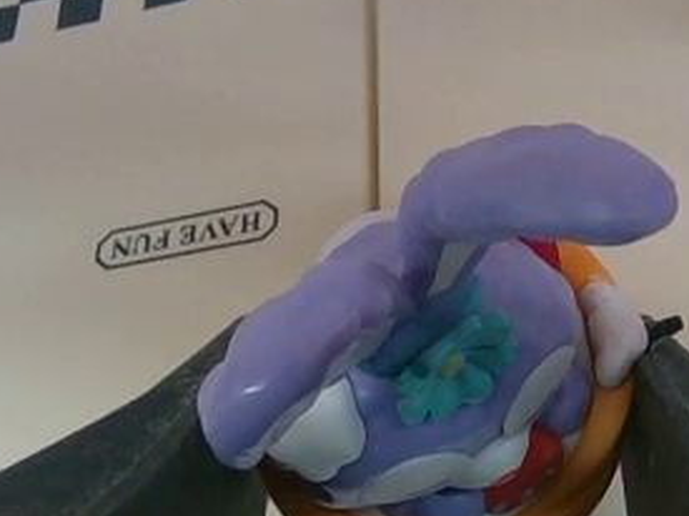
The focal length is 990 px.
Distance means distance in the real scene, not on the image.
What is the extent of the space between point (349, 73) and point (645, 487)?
127 mm

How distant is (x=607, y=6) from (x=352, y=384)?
0.130 meters

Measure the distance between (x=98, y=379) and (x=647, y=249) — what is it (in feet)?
0.357

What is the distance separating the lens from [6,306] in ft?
0.713

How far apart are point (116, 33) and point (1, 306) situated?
0.242 feet

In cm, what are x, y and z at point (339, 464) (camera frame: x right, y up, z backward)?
(0.0, -2.3, -11.4)

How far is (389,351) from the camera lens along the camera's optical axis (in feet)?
0.364

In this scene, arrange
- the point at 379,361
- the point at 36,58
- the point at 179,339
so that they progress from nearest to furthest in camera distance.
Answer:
the point at 379,361 → the point at 179,339 → the point at 36,58

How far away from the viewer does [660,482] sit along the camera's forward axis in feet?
0.351

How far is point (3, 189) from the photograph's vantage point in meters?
0.235

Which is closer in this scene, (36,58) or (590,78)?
(590,78)

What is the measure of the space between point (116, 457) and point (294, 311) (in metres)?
0.023

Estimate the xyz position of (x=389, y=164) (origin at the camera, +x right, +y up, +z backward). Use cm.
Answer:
(1.0, 2.0, -20.4)

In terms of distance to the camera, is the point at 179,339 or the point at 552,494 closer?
the point at 552,494

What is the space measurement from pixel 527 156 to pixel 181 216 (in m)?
0.132

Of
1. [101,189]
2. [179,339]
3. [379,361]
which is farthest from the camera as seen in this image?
[101,189]

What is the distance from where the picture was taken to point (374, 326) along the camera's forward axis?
10.5 centimetres

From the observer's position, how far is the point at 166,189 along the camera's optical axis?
0.220 meters

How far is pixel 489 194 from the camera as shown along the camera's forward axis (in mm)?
93

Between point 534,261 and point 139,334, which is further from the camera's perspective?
point 139,334

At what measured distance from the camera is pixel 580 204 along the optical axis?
91 mm

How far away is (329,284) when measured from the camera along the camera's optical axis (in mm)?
107

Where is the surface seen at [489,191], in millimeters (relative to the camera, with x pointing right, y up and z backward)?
(14, 6, -93)
